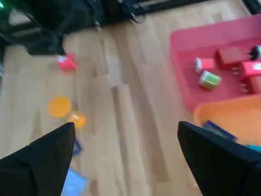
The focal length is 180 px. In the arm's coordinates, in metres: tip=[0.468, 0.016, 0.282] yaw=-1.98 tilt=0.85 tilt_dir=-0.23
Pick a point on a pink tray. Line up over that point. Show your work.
Pink tray: pixel (183, 86)
Spot straight below the gripper: (146, 170)
Gap right in the picture ≈ 0.093 m
Gap up in the picture ≈ 0.161 m
Picture right, in the arm's axes = (cos(yaw), sin(yaw)) = (cos(-1.98), sin(-1.98)) = (-0.398, -0.917)
Picture up, in the arm's axes = (-sin(yaw), cos(yaw)) = (0.917, -0.398)
Move = gap right × picture right + gap up × picture up = 0.093 × (-0.398, -0.917) + 0.161 × (0.917, -0.398) = (0.111, -0.149) m
Goal = tip + move = (0.468, 0.016) + (0.111, -0.149) = (0.579, -0.133) m
Length of the move = √(0.111² + (-0.149)²) = 0.186 m
Lined up already (within 0.02 m)? 0.186 ≥ 0.02, so no
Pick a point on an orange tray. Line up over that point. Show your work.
Orange tray: pixel (208, 111)
Spot straight below the gripper: (146, 170)
Gap right in the picture ≈ 0.133 m
Gap up in the picture ≈ 0.107 m
Picture right, in the arm's axes = (cos(yaw), sin(yaw)) = (cos(-1.98), sin(-1.98)) = (-0.398, -0.917)
Picture up, in the arm's axes = (-sin(yaw), cos(yaw)) = (0.917, -0.398)
Move = gap right × picture right + gap up × picture up = 0.133 × (-0.398, -0.917) + 0.107 × (0.917, -0.398) = (0.045, -0.165) m
Goal = tip + move = (0.468, 0.016) + (0.045, -0.165) = (0.513, -0.149) m
Length of the move = √(0.045² + (-0.165)²) = 0.171 m
Lined up already (within 0.02 m)? 0.171 ≥ 0.02, so no
